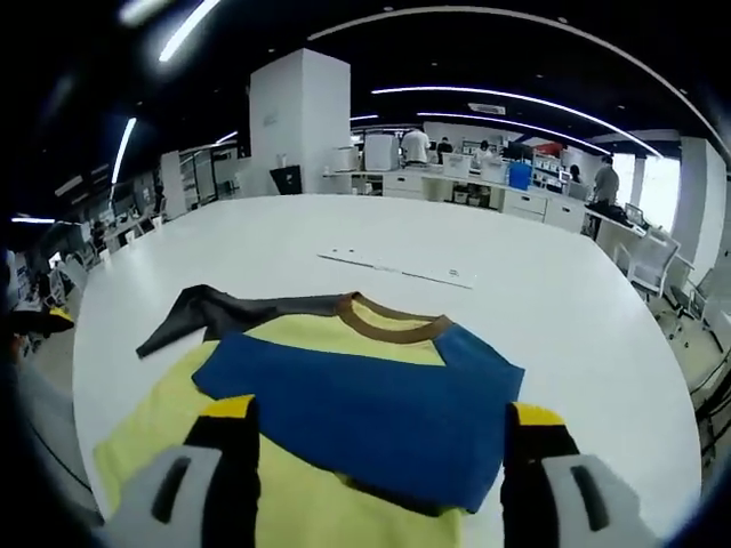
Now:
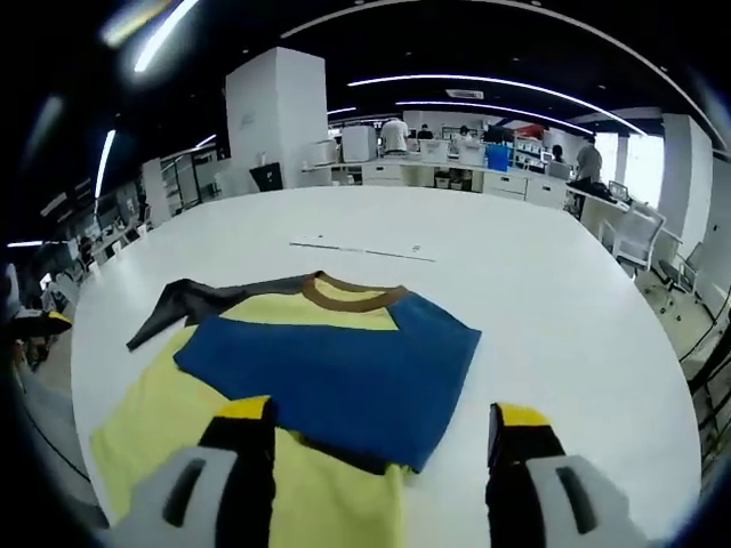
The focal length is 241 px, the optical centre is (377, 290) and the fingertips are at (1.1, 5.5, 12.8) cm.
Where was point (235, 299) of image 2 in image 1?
[264, 316]
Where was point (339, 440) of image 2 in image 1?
[383, 482]
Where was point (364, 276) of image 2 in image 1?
[401, 300]
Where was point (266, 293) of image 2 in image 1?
[300, 314]
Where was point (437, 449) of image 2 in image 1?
[491, 490]
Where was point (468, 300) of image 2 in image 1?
[503, 326]
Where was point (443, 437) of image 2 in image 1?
[496, 479]
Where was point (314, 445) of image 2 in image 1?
[364, 489]
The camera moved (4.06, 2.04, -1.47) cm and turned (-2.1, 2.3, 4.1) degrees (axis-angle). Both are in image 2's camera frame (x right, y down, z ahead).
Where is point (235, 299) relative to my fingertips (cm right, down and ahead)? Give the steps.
Same point in image 1: (264, 316)
Lens distortion: too large to triangulate
Depth by eye ≈ 29.3 cm
Right of the camera ≈ -19.6 cm
Down from the camera ≈ 1.3 cm
Offset = (right, down, depth) - fingertips = (-19.6, 1.3, 29.3) - (1.1, 5.5, 12.8) = (-20.7, -4.2, 16.5) cm
Between the fingers? no
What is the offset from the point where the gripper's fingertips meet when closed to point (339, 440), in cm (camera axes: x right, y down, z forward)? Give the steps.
Same point in image 1: (383, 482)
Lens distortion: too large to triangulate
Depth by eye ≈ 14.6 cm
Right of the camera ≈ -2.7 cm
Down from the camera ≈ 10.7 cm
Offset = (right, down, depth) - fingertips = (-2.7, 10.7, 14.6) - (1.1, 5.5, 12.8) = (-3.8, 5.2, 1.8) cm
Between the fingers? no
